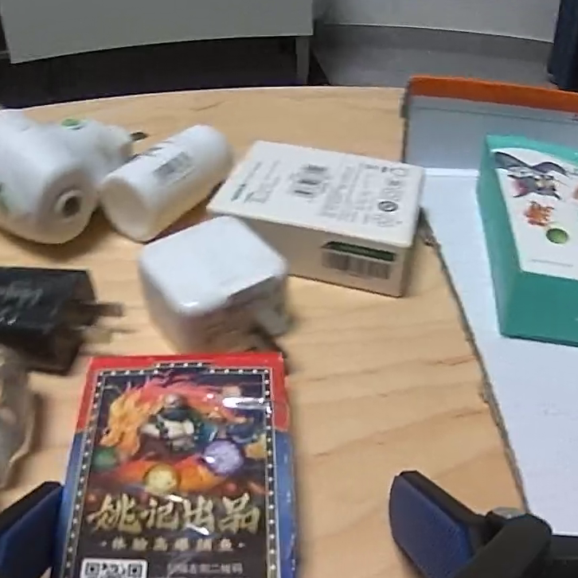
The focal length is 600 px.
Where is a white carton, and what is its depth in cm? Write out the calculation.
Location: (338, 216)
Opposite edges: (216, 194), (415, 233)
Size in pixels = sqrt((415 - 216)^2 + (233 - 194)^2) = 203 px
True size: about 7.5 cm
Distance from the camera = focal length * true size / size in pixels = 600 * 7.5 / 203 = 22.2 cm
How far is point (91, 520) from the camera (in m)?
0.123
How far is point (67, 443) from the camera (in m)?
0.170
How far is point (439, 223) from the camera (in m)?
0.241
